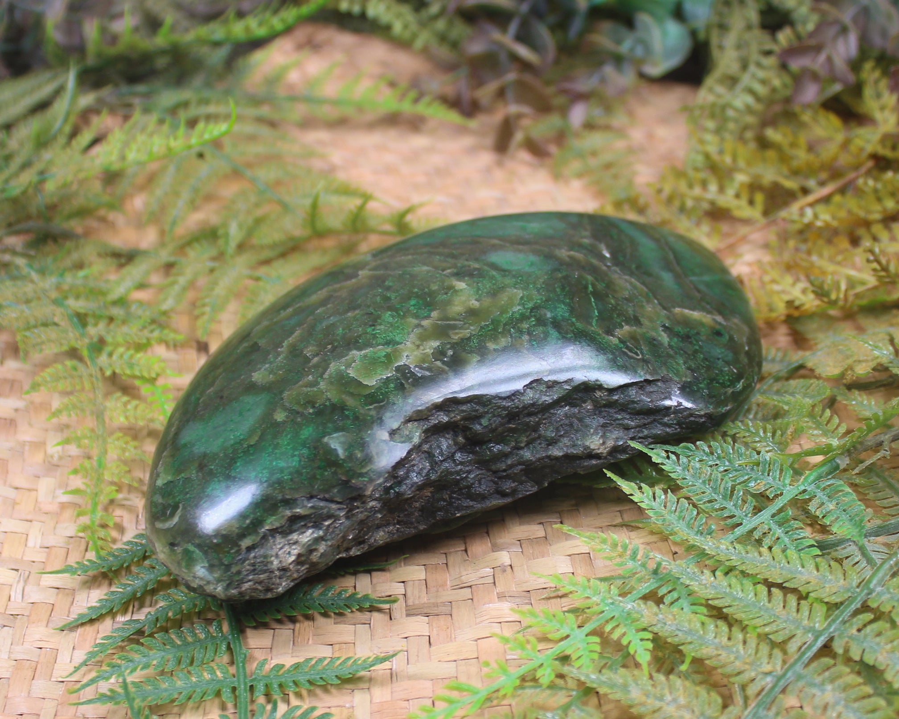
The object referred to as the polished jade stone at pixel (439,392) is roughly 16.5 centimetres long.
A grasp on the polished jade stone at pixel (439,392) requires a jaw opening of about 7.2 centimetres.
